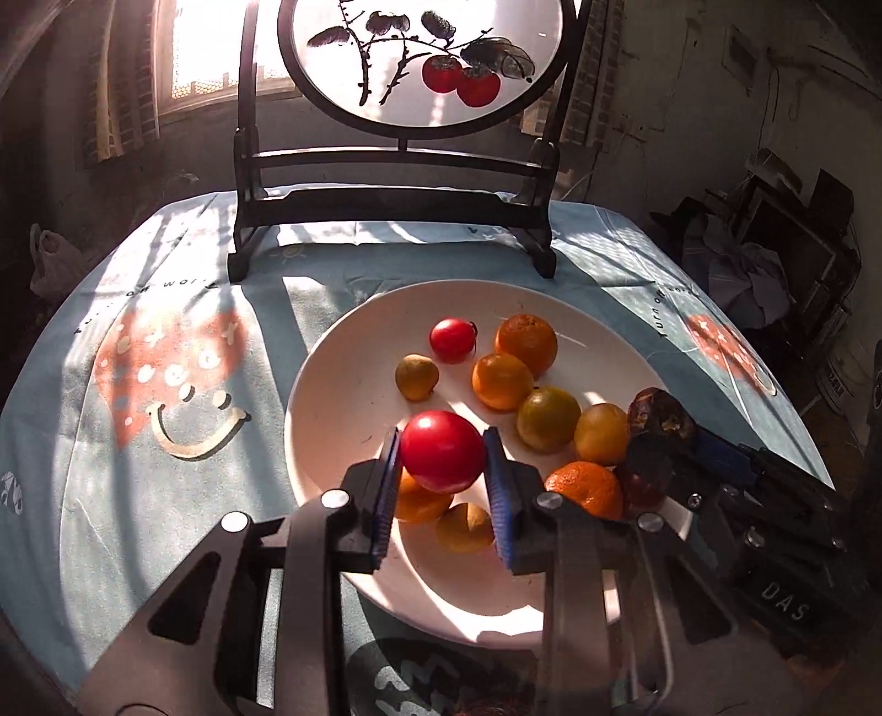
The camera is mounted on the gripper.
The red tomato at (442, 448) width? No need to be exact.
3cm.
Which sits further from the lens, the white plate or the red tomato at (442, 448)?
The white plate.
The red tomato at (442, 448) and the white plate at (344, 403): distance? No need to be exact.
11cm.
